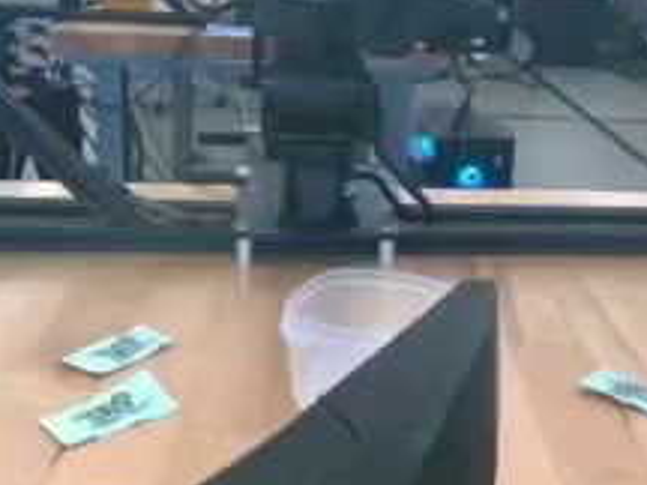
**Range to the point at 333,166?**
Around 30.1 in

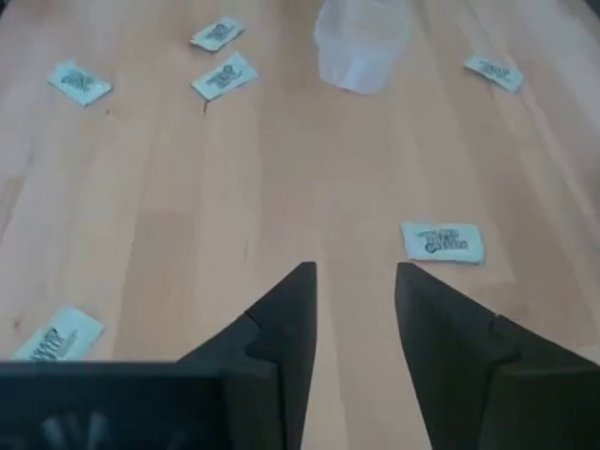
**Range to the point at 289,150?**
Around 14.0 in

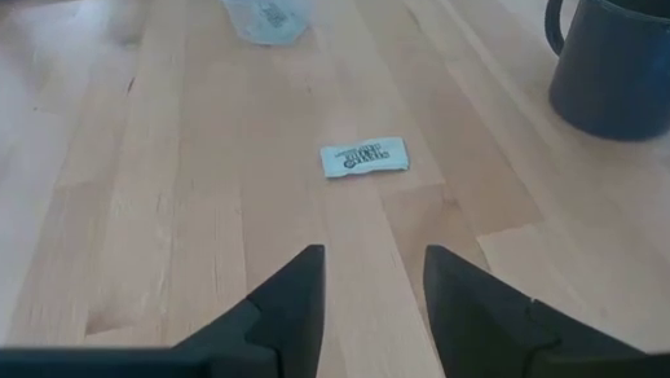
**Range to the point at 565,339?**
Around 2.4 in

